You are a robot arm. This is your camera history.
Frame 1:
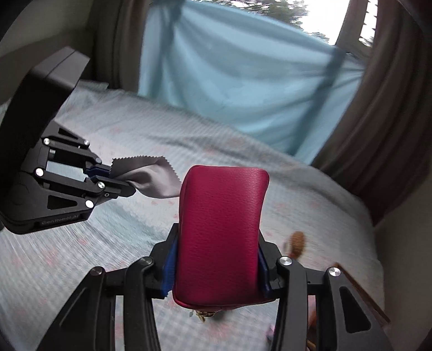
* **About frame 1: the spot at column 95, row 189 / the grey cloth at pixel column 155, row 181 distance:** 6.6 centimeters
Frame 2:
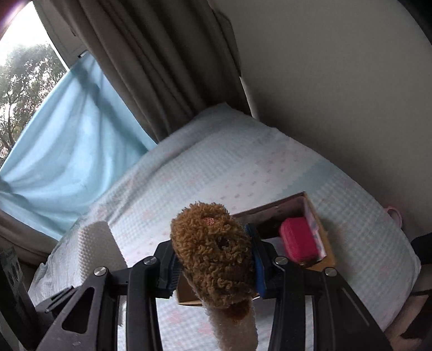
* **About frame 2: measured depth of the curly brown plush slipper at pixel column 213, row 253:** 8.1 centimeters
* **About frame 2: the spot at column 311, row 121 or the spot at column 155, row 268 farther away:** the spot at column 311, row 121
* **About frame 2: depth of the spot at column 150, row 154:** 70.3 centimeters
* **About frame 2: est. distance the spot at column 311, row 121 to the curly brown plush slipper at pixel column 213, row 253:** 66.7 centimeters
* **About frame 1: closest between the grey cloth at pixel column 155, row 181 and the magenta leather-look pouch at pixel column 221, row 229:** the magenta leather-look pouch
